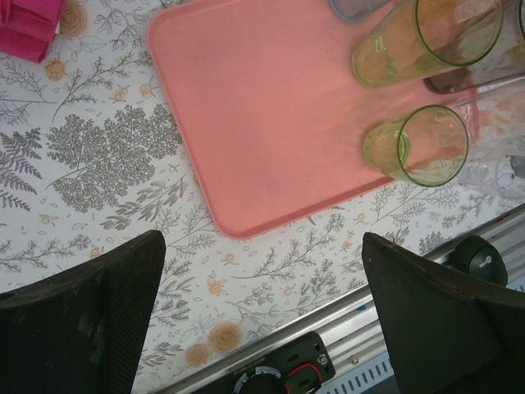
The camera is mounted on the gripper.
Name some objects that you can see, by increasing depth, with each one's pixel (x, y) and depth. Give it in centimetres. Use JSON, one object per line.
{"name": "clear glass", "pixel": [417, 38], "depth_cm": 25.9}
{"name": "clear glass", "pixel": [506, 61], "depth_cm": 29.0}
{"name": "clear glass", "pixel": [495, 119], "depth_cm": 38.0}
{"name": "pink tray", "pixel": [272, 116], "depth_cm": 38.2}
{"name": "clear glass", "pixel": [428, 146], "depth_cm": 41.0}
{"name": "clear plastic bottle", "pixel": [489, 172], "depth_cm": 43.0}

